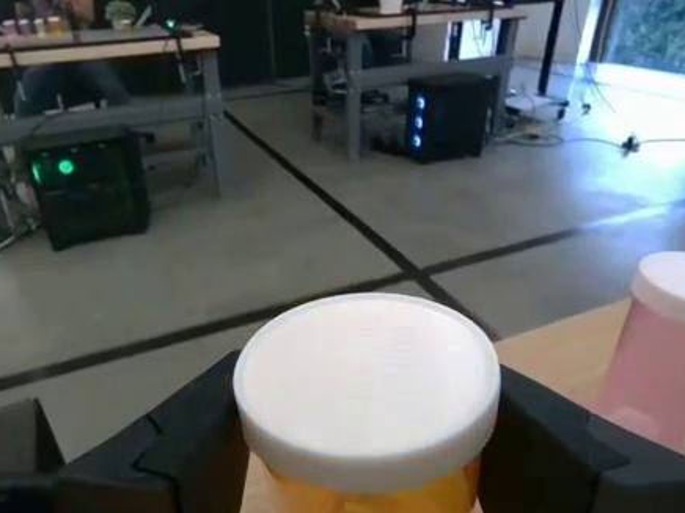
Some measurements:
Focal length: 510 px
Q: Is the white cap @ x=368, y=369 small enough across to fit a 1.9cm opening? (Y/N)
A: N
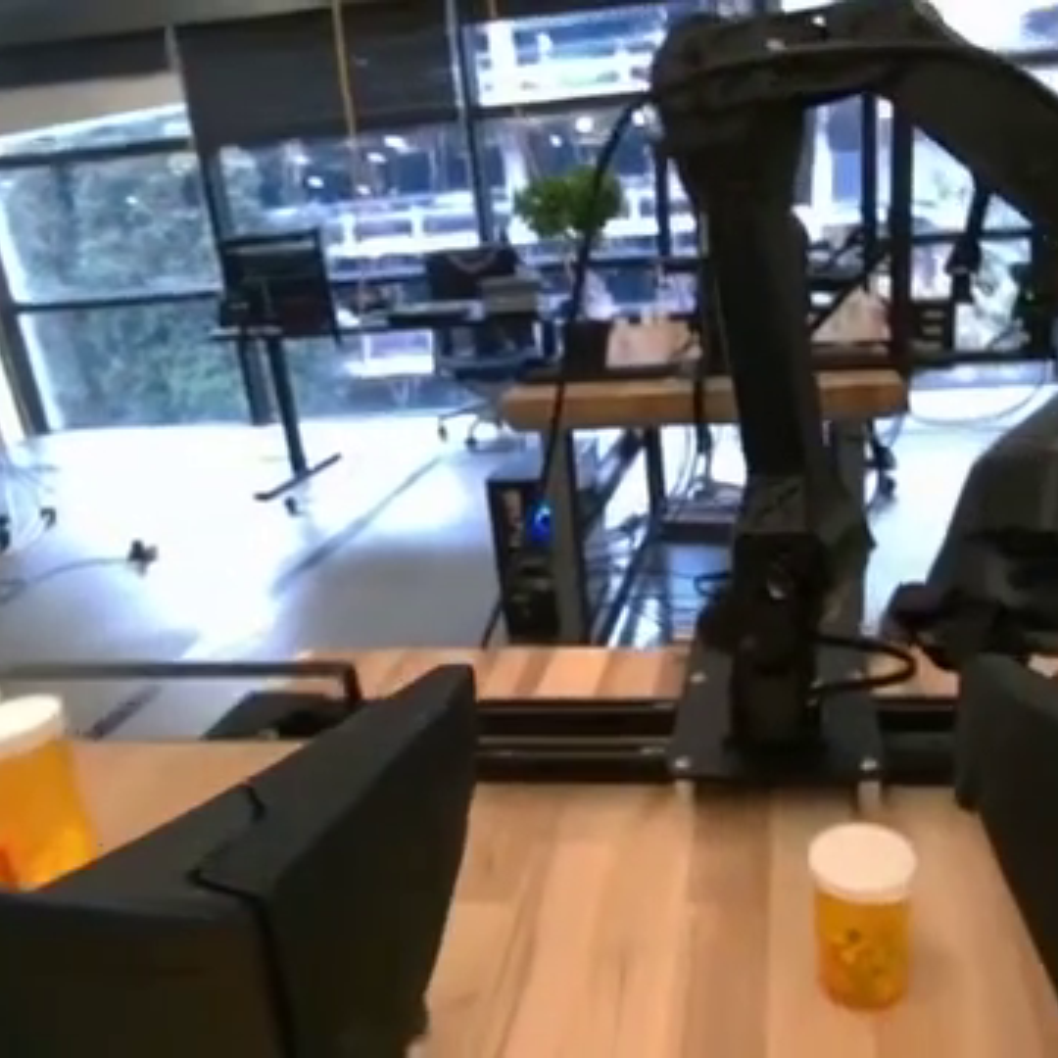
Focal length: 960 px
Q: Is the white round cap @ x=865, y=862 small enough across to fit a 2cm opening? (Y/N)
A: N
